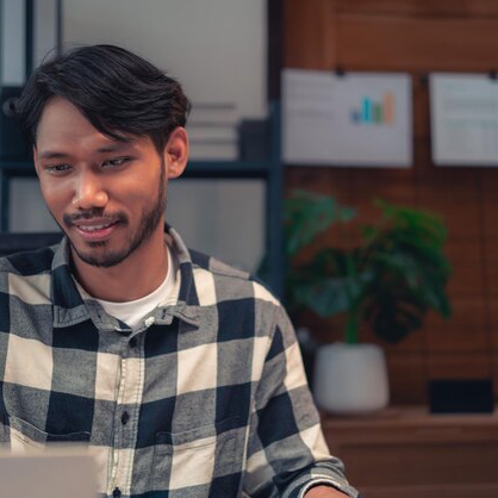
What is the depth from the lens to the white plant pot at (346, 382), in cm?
179.1
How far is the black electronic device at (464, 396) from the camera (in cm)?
190.7
